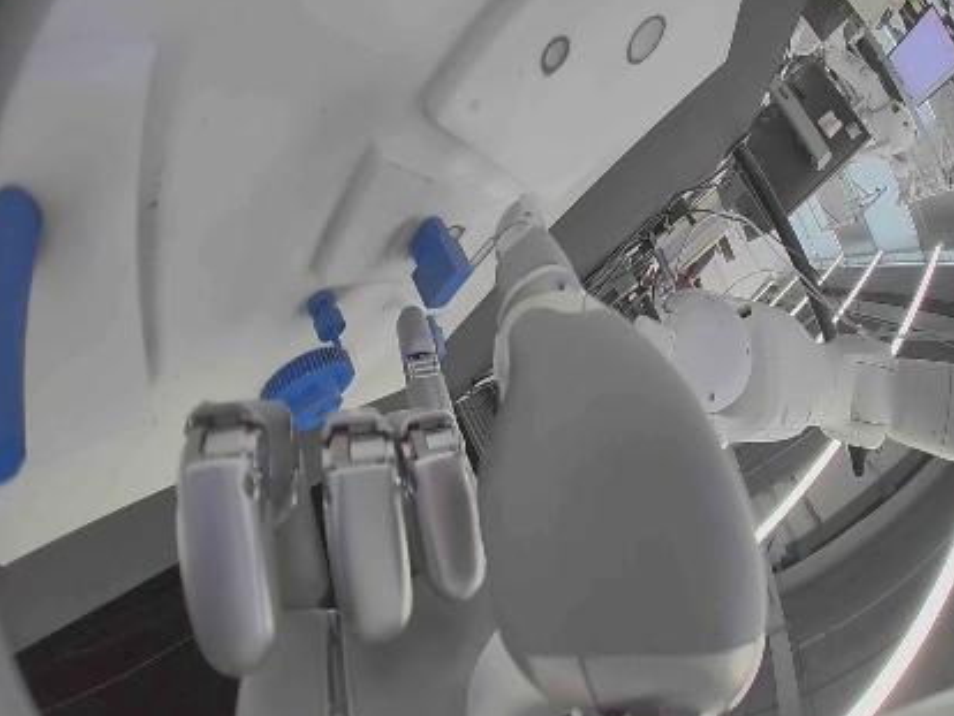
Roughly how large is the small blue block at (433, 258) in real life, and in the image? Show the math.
Physical size ~ 2.7 cm
Edges: (420, 231), (452, 294)
Size in the image = sqrt((452 - 420)**2 + (294 - 231)**2) = 71 px
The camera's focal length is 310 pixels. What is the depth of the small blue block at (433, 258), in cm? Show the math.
Distance from the camera = focal length * physical size / size in the image = 310 * 2.7 / 71 = 11.8 cm
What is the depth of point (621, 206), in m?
0.307
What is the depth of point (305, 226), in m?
0.091
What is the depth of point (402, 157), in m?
0.093
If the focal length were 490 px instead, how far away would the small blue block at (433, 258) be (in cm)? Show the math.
Distance from the camera = focal length * physical size / size in the image = 490 * 2.7 / 71 = 18.6 cm
